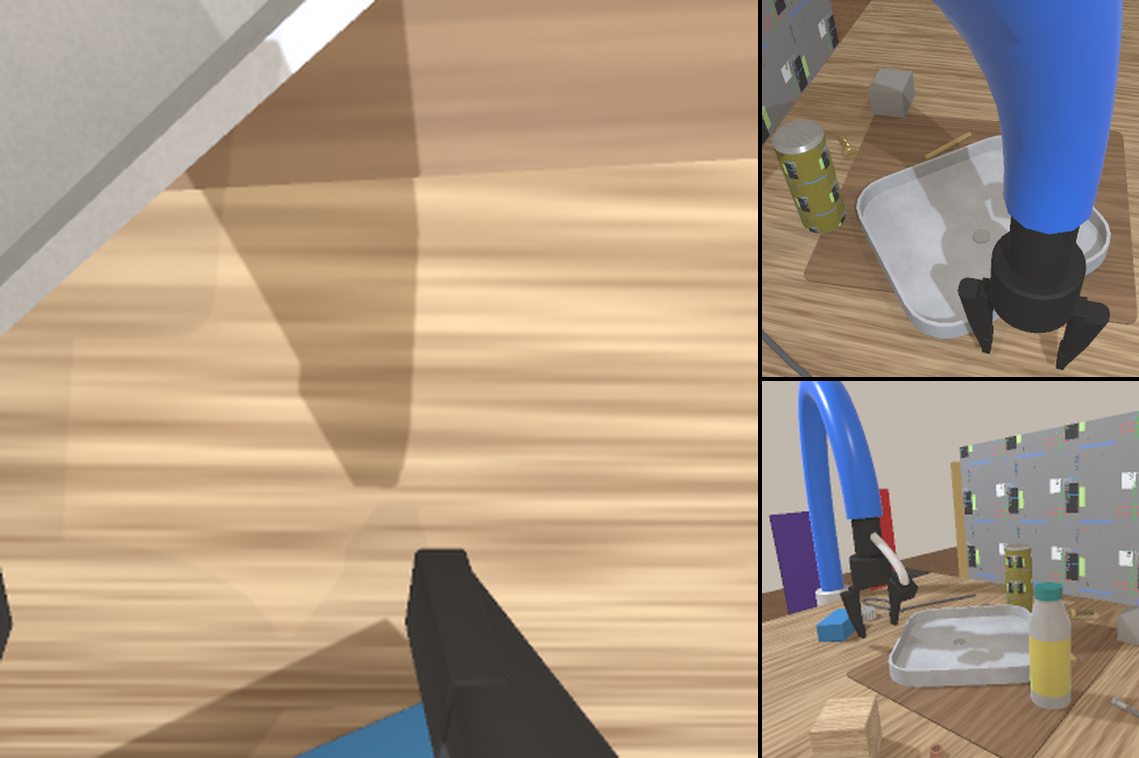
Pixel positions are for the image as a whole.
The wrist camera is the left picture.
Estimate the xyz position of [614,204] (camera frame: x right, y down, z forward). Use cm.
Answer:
(3.0, -2.3, 11.2)

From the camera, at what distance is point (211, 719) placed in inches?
6.41

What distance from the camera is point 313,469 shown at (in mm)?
130

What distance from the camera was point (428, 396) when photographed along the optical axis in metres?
0.125

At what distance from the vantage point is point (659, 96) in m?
0.102

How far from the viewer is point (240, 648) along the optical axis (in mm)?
152

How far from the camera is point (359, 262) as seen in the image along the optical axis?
0.111 meters

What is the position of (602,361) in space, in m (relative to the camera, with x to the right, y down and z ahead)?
(0.033, -0.002, 0.125)

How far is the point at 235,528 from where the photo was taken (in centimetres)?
13.5

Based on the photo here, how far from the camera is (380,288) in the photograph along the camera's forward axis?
0.374 feet

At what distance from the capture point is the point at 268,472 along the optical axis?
129 millimetres

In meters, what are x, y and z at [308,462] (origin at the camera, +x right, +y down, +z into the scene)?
(-0.012, 0.014, 0.129)
